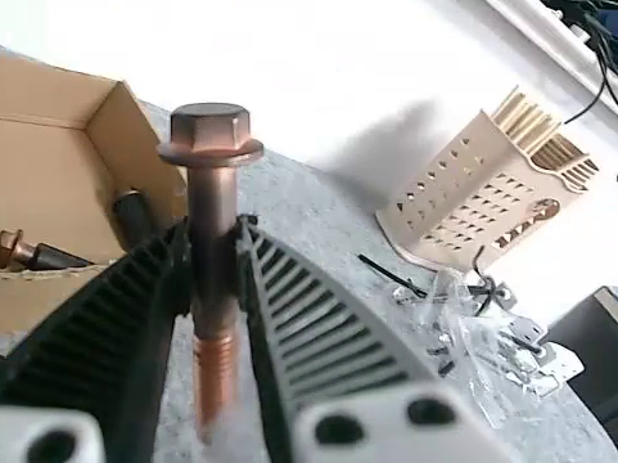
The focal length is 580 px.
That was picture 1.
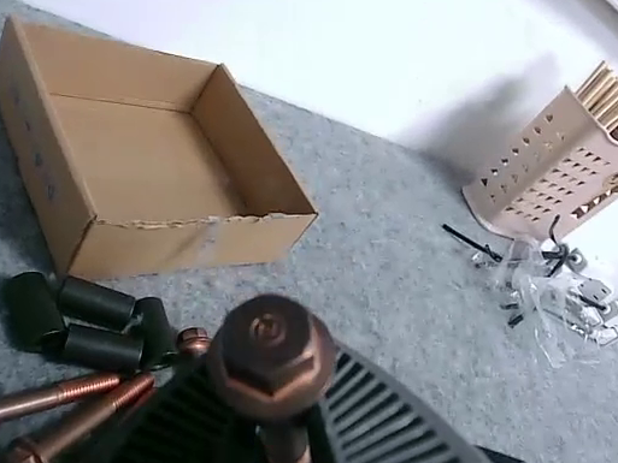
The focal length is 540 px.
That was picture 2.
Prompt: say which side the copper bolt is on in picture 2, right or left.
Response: left

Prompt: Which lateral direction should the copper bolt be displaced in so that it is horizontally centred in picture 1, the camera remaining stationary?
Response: right

